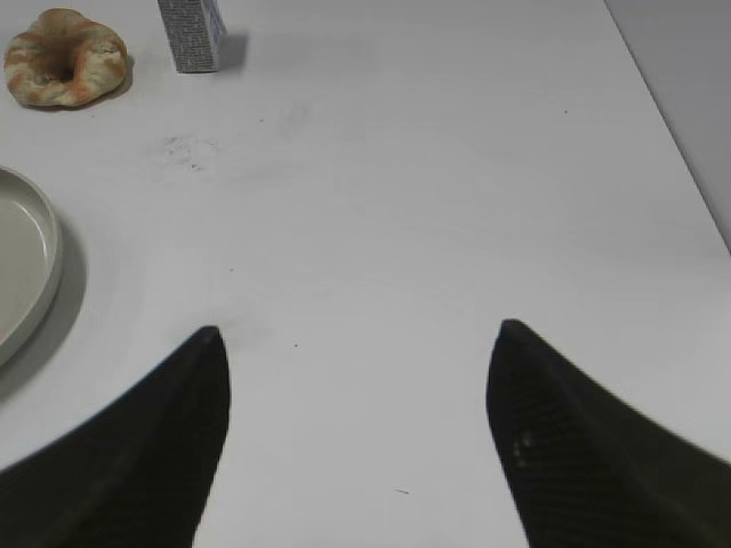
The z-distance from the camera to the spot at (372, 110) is 50.2 cm.
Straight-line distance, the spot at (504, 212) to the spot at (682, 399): 16.8 cm.
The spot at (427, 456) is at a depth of 31.7 cm.
